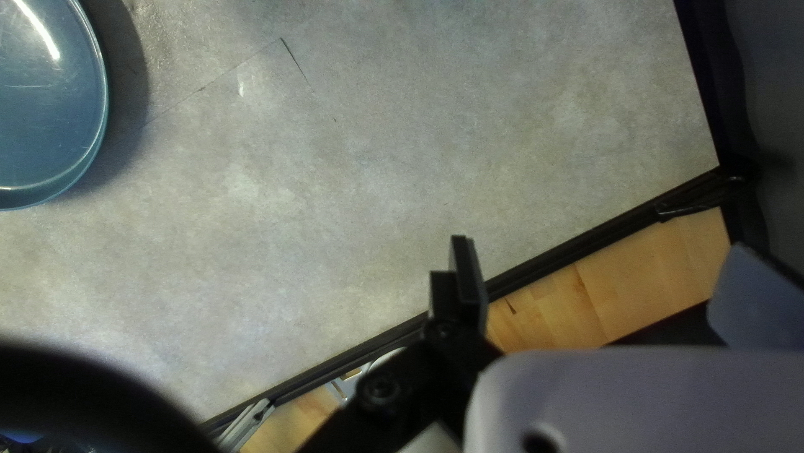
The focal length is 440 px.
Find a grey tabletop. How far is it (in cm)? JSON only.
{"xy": [352, 185], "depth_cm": 42.2}
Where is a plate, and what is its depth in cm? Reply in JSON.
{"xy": [47, 109], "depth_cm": 38.5}
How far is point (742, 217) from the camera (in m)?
0.44
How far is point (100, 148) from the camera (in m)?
0.40
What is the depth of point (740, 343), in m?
0.13
